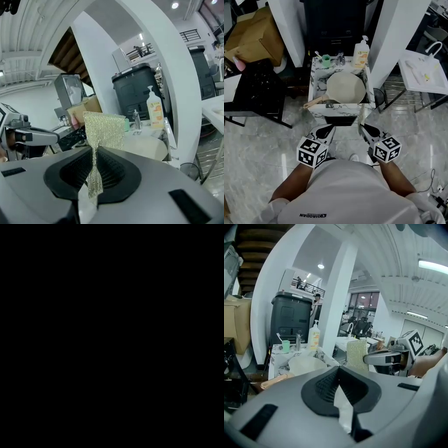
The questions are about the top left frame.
Which is farther from the spot the photo was taken from, the surface at <114, 47> or the surface at <96, 58>?
(1) the surface at <96, 58>
(2) the surface at <114, 47>
(2) the surface at <114, 47>
For this image, is the camera closer to the surface at <60, 93> or not, when compared with the surface at <33, 112>?
(1) Yes
(2) No
(1) Yes
Can you estimate how far the surface at <96, 58> is from the surface at <67, 82>?
(1) 0.90 meters
(2) 1.61 meters
(1) 0.90 meters
Give the 3D distance separating the surface at <122, 114> and the surface at <60, 93>.
(1) 0.74 meters
(2) 0.51 meters
(3) 1.08 meters
(4) 1.58 meters
(4) 1.58 meters
